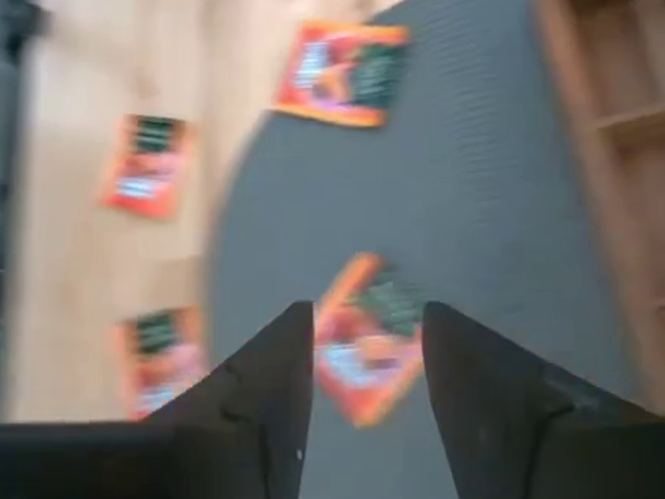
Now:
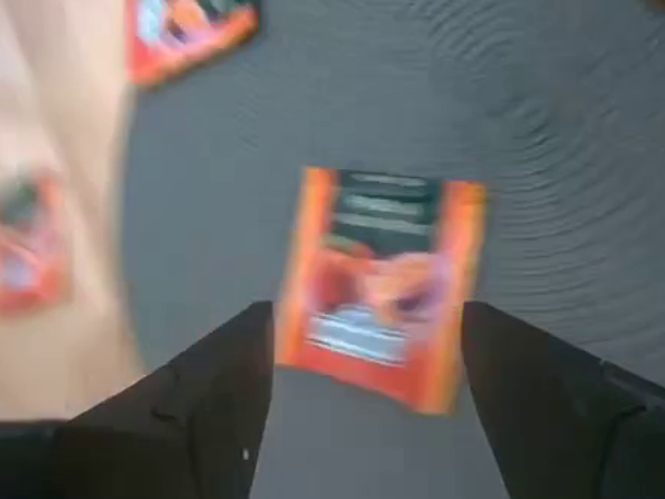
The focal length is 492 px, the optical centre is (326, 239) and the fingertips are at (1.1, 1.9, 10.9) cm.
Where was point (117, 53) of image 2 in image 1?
[272, 74]
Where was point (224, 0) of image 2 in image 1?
[368, 95]
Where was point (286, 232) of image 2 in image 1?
[331, 277]
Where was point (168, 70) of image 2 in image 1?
[301, 113]
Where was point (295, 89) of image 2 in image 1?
[380, 187]
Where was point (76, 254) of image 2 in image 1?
[187, 192]
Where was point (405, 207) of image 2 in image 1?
[407, 301]
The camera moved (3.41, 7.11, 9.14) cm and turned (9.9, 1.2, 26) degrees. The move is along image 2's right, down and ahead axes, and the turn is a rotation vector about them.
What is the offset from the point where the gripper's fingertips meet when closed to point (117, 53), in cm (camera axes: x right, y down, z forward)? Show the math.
Same point in image 1: (272, 74)
Lens distortion: small
Corrected for the turn = (272, 74) rotated by (-9.9, -1.2, -26) degrees = (218, 202)
Disparity in y = 202 − 53 = 149 px
Pixels from centre = 202 − 239 = -37 px
Depth = (focal length × move down − pixels from centre × move ahead) ÷ disparity = (492 × 7.11 − (-37) × 9.14) ÷ 149 = (3498.12 − (-338.18)) ÷ 149 = 3836.3 ÷ 149 = 25.7 cm
Right of the camera = (x − centre x) × depth ÷ focal length = (117 − 326) × 25.7 ÷ 492 = -10.9 cm
Down from the camera = (y − centre y) × depth ÷ focal length = (53 − 239) × 25.7 ÷ 492 = -9.7 cm
From the fingertips = (right, down, depth) − fingertips = (-10.9, -9.7, 25.7) − (1.1, 1.9, 10.9) = (-12.0, -11.6, 14.8) cm
Would the fingertips close on that exact spot? no
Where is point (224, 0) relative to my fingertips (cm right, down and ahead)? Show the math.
Same point in image 1: (368, 95)
Lens distortion: small
Corrected for the turn = (368, 95) rotated by (-9.9, -1.2, -26) degrees = (310, 180)
Disparity in y = 180 − 0 = 180 px
Pixels from centre = 180 − 239 = -59 px
Depth = (focal length × move down − pixels from centre × move ahead) ÷ disparity = (492 × 7.11 − (-59) × 9.14) ÷ 180 = (3498.12 − (-539.26)) ÷ 180 = 4037.38 ÷ 180 = 22.4 cm
Right of the camera = (x − centre x) × depth ÷ focal length = (224 − 326) × 22.4 ÷ 492 = -4.6 cm
Down from the camera = (y − centre y) × depth ÷ focal length = (0 − 239) × 22.4 ÷ 492 = -10.9 cm
From the fingertips = (right, down, depth) − fingertips = (-4.6, -10.9, 22.4) − (1.1, 1.9, 10.9) = (-5.7, -12.8, 11.5) cm
Would the fingertips close on that exact spot? no
